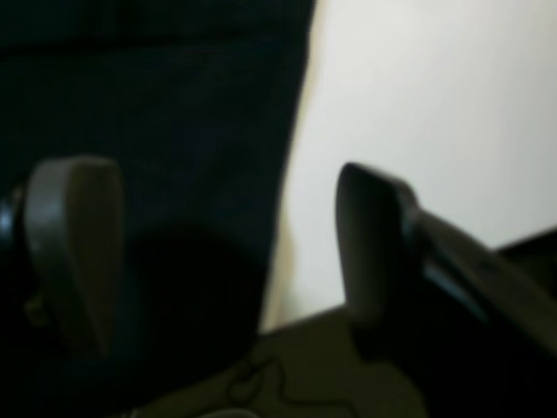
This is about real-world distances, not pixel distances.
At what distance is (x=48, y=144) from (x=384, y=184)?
10.0cm

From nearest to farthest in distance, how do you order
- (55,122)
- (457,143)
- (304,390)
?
(55,122), (457,143), (304,390)

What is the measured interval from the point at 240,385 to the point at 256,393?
3.5cm

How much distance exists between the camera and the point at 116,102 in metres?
0.14

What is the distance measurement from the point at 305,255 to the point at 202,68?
0.07m

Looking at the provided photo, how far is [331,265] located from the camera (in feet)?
0.49

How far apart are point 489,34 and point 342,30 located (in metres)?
0.06

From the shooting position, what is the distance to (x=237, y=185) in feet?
0.48

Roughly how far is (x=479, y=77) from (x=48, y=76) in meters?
0.15

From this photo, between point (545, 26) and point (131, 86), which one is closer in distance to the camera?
point (131, 86)

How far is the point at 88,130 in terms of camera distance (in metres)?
0.14

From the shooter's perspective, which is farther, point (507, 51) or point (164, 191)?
point (507, 51)

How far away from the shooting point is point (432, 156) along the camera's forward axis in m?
0.17

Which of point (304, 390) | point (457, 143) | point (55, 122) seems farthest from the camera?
point (304, 390)

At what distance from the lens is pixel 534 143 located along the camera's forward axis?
0.613ft

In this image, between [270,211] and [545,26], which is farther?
[545,26]

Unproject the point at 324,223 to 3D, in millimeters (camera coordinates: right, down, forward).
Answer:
(14, 5, 153)

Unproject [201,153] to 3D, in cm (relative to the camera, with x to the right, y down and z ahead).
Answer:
(-2.5, -1.7, 14.6)

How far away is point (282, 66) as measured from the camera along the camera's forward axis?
0.527 feet

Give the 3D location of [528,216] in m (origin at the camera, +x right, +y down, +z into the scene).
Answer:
(0.089, 0.003, 0.178)

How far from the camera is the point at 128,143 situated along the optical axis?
14.2 cm

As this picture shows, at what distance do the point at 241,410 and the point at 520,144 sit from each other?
0.79 metres

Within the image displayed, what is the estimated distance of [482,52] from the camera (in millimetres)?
189
